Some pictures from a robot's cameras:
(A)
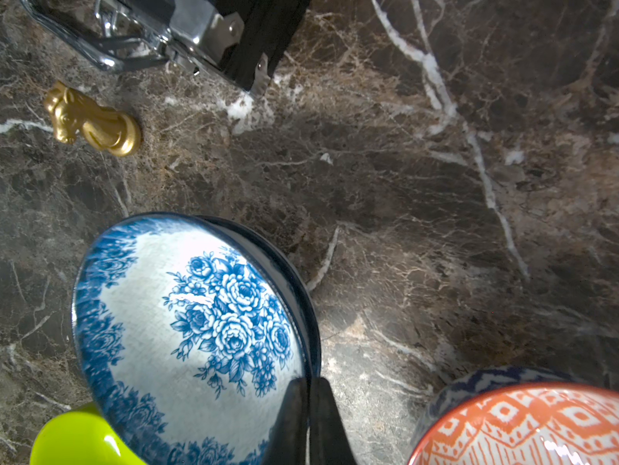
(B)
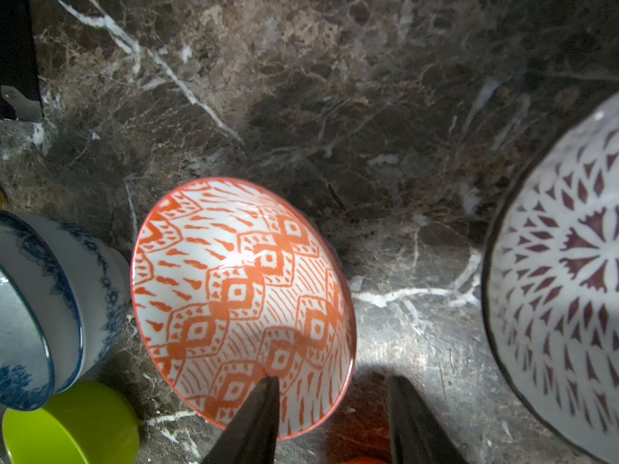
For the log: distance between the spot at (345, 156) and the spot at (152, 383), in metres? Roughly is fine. 0.25 m
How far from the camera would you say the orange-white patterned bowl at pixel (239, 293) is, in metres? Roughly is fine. 0.15 m
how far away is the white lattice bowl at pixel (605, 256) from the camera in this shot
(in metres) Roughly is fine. 0.10 m
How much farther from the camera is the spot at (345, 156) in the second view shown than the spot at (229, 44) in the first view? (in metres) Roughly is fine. 0.02 m
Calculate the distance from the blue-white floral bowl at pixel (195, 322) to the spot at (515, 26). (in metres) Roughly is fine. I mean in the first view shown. 0.23 m
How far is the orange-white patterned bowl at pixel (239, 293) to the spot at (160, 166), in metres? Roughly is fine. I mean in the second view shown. 0.11 m
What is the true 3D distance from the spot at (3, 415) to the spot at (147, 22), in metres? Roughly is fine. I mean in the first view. 0.37 m
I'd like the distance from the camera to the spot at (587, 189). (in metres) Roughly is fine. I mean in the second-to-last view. 0.14 m
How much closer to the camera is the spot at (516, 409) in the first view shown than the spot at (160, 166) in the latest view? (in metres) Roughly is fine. 0.05 m
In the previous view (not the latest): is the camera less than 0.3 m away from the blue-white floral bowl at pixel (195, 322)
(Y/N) Y
